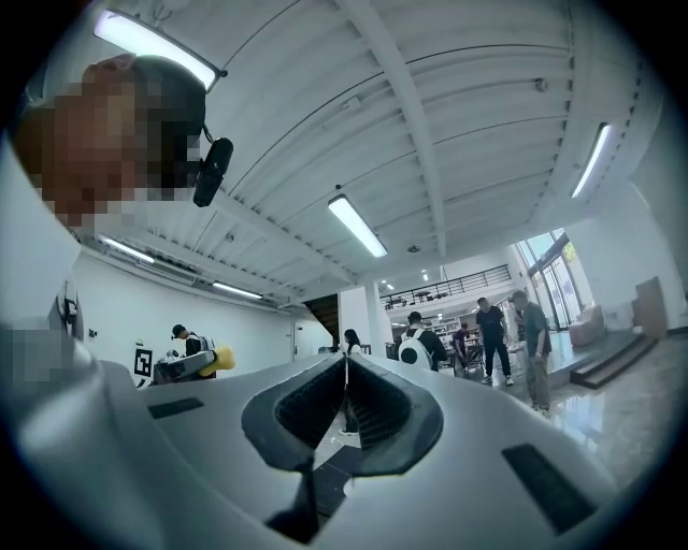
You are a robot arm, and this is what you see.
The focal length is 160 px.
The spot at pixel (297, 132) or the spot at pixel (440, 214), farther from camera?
The spot at pixel (440, 214)
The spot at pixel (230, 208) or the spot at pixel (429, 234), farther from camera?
The spot at pixel (429, 234)
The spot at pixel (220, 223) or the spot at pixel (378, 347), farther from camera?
The spot at pixel (378, 347)
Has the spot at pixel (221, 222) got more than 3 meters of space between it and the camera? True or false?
False
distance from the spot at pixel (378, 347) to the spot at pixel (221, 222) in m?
3.19 meters
